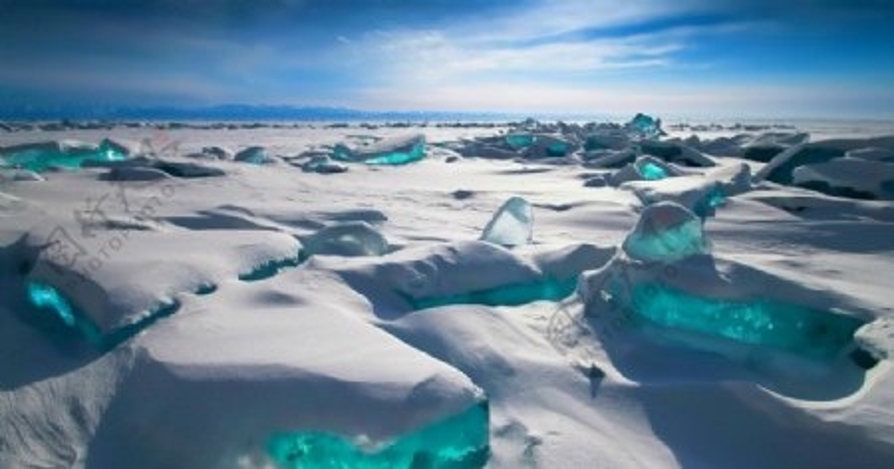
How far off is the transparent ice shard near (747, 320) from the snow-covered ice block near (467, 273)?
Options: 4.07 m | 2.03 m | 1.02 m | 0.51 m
1.02 m
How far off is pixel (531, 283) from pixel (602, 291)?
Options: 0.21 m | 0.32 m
0.32 m
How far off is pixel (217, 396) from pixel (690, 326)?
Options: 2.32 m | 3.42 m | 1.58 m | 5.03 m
1.58 m
